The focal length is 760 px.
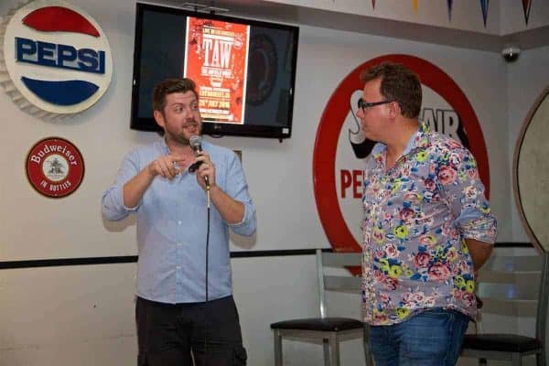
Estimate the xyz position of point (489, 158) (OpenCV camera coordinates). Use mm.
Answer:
(1604, -180, 5648)

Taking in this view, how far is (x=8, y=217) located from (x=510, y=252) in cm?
362

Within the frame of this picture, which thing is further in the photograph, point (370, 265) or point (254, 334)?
point (254, 334)

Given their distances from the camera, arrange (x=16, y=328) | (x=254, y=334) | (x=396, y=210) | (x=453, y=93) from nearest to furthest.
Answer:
1. (x=396, y=210)
2. (x=16, y=328)
3. (x=254, y=334)
4. (x=453, y=93)

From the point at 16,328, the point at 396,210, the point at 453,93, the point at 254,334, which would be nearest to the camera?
the point at 396,210

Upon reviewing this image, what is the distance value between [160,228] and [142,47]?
135 centimetres

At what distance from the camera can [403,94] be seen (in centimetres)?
256

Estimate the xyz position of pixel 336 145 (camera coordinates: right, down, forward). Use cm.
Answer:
(40, -25, 495)

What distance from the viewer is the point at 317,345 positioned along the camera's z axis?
191 inches

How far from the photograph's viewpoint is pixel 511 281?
14.8 feet

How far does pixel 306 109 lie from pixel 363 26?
2.22 ft

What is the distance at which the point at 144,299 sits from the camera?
2.97m

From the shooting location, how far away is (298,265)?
477 cm

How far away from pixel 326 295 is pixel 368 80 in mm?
2562

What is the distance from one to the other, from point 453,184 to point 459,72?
331 cm

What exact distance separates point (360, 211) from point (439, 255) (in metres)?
2.60

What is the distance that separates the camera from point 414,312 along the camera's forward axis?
2.40 meters

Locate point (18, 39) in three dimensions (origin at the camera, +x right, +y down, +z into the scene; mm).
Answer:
(-1250, -700, 3709)

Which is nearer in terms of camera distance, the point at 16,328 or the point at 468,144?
the point at 16,328

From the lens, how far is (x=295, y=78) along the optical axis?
14.9 ft

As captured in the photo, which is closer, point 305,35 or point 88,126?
point 88,126

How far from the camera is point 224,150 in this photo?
312cm

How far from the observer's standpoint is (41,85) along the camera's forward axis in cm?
379
